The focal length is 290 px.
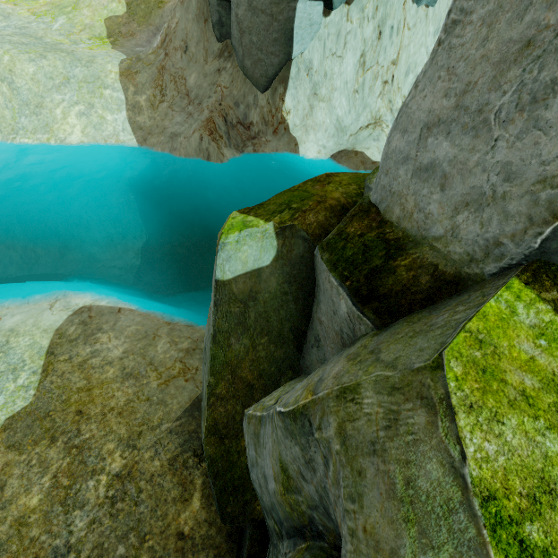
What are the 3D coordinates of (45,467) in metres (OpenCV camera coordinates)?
(-5.80, 4.67, 7.15)

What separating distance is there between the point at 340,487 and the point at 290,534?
6.15ft

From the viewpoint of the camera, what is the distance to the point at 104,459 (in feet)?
24.1

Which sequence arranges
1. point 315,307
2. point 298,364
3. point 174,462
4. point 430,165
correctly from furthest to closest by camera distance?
point 174,462
point 298,364
point 315,307
point 430,165

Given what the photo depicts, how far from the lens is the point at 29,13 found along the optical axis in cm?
2288

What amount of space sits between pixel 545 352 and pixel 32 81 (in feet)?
90.6

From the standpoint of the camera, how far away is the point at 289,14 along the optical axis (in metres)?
15.8

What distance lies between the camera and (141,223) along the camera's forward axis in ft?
62.0

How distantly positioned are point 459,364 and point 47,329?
11.8 metres

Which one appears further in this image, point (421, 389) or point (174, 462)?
point (174, 462)

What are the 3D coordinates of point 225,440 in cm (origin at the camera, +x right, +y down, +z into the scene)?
(-126, 378, 674)

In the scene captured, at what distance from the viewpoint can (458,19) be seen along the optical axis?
11.1ft

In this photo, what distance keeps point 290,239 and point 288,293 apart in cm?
111

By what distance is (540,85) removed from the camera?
2.48 meters

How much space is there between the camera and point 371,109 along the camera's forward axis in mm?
18610

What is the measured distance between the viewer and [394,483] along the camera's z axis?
192cm

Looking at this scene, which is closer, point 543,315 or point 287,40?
point 543,315

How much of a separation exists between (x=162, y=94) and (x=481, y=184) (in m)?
22.1

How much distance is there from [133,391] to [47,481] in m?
2.55

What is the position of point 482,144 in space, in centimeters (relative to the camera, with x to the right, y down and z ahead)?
(214, -141, 301)

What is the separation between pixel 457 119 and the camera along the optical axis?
3323 mm

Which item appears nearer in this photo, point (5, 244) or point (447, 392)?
point (447, 392)

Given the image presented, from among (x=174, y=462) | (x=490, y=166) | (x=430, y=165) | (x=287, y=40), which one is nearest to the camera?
(x=490, y=166)
